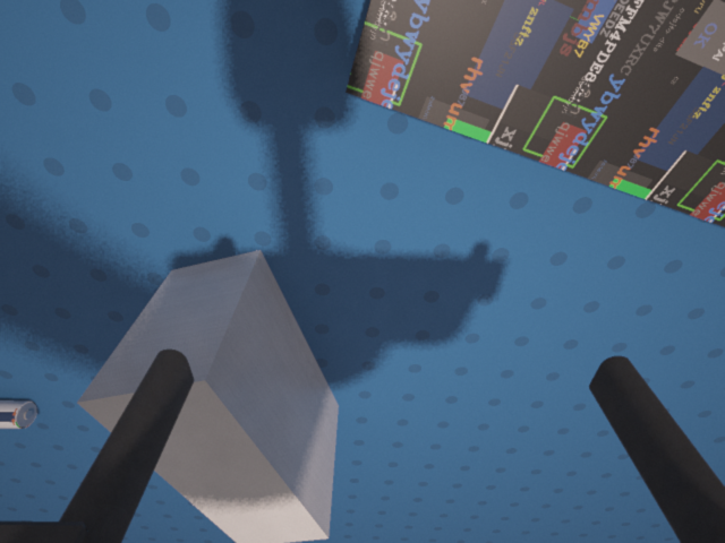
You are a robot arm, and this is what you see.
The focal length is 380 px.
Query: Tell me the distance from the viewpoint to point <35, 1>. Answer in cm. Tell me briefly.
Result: Looks like 13.9 centimeters.
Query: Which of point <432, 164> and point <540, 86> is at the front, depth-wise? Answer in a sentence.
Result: Point <540, 86> is the nearer one.
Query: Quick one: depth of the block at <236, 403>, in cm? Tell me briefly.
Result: Depth: 14.8 centimeters.
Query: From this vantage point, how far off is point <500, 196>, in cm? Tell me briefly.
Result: About 18.0 centimeters from the camera.
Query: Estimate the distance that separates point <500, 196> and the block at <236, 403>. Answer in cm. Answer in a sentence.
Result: I'd say 14.6 centimeters.
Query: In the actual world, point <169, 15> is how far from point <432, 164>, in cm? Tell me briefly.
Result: Approximately 11.6 centimeters.
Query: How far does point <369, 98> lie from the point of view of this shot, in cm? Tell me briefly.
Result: Close to 13.2 centimeters.
